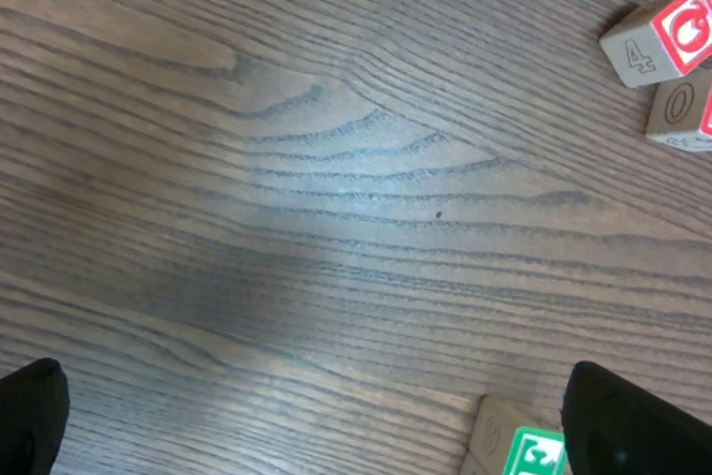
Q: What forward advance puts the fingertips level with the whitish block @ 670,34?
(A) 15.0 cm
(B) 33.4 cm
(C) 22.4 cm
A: (A)
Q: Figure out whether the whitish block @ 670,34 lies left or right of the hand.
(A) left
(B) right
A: (B)
